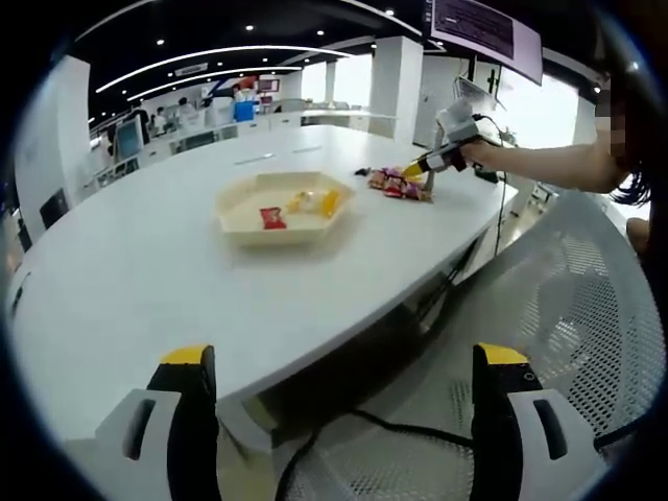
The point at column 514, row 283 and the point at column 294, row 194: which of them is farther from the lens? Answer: point at column 294, row 194
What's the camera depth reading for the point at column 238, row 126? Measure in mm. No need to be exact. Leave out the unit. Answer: 1926
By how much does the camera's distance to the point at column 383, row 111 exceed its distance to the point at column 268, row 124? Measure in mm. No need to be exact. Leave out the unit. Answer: 1648
